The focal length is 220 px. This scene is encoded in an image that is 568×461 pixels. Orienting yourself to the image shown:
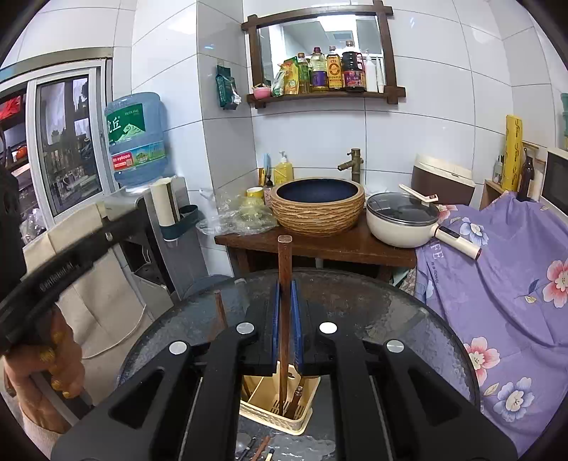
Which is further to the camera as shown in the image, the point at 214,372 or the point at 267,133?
the point at 267,133

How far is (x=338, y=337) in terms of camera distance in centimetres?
7.6

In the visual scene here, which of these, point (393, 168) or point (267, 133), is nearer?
point (393, 168)

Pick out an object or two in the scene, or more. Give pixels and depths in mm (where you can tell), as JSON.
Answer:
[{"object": "holder", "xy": [269, 420]}, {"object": "upright brown wooden chopstick", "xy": [284, 255], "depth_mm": 122}, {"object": "purple flowered cloth", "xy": [503, 283]}, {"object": "wooden side table", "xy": [319, 244], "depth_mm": 774}, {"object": "round dark glass table", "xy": [390, 319]}, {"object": "water dispenser", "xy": [138, 212]}]

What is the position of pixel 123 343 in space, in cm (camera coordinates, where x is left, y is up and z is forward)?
(90.2, -64.5, 85.5)

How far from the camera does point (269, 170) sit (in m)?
1.15

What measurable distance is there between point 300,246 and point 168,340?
1.736ft

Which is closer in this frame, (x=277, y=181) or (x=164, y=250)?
(x=164, y=250)

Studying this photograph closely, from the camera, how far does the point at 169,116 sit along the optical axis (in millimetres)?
780

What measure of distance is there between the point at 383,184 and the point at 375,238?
388 millimetres

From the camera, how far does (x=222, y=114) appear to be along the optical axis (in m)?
0.85

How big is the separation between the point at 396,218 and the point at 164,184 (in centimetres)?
80.4

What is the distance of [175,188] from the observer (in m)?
0.87

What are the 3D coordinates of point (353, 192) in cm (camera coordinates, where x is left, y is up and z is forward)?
(-29.4, 15.4, 88.4)

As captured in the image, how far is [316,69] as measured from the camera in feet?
2.58

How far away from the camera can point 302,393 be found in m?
0.23

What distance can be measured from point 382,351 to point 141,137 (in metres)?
0.94

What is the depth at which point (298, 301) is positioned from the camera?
4.04 inches
